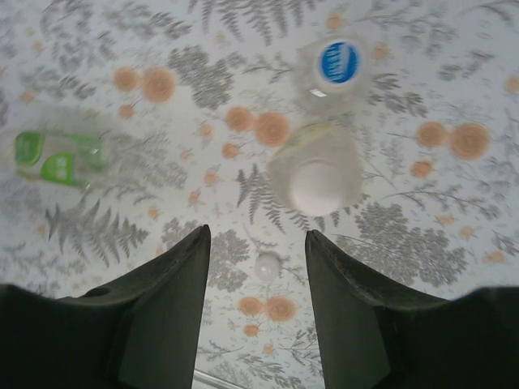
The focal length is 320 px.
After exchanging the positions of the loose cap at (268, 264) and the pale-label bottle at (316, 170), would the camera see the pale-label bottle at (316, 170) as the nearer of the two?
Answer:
No
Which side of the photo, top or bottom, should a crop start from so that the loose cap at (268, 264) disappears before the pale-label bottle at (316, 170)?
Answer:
Bottom
